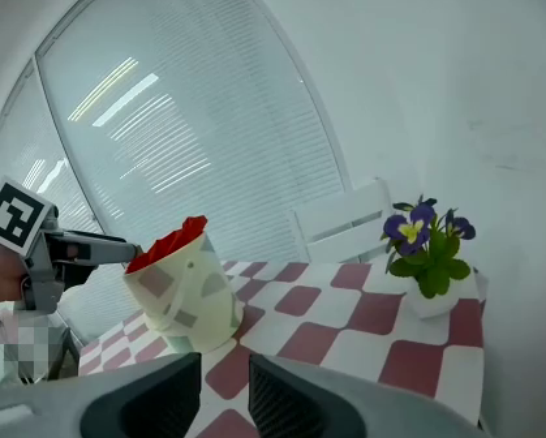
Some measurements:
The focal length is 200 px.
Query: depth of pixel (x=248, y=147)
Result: 0.72 metres
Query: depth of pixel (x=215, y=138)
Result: 0.71 metres
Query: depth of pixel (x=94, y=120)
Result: 0.66 metres
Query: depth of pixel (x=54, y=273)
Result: 0.12 metres
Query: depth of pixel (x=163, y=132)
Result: 0.69 metres
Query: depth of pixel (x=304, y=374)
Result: 0.07 metres
